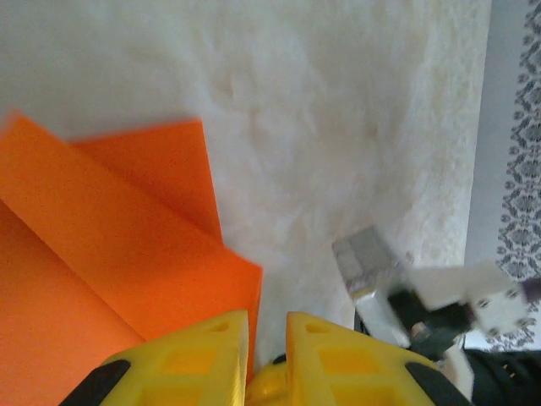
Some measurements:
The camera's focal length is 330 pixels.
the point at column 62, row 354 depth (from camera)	11.0 cm
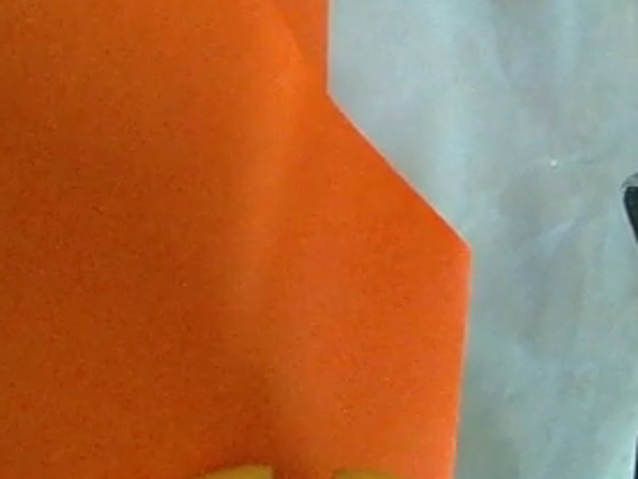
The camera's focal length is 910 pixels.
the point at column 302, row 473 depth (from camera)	10.6 cm
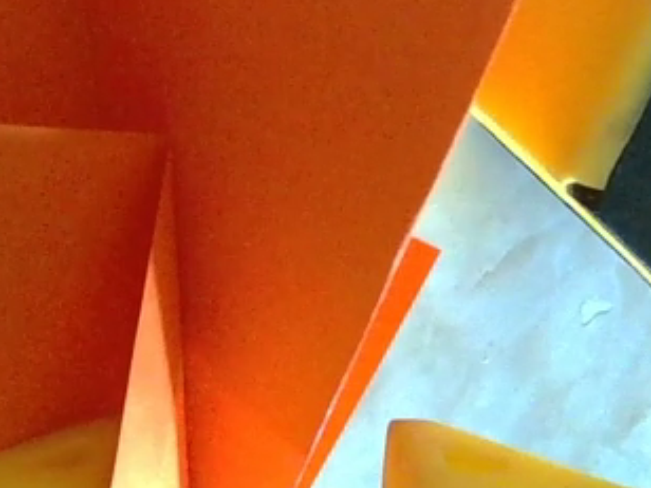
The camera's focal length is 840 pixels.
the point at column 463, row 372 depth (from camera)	18.1 cm
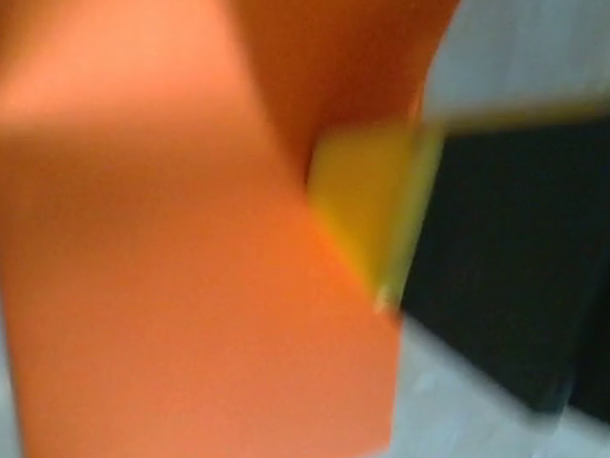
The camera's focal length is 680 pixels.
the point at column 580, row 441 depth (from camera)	26.0 cm
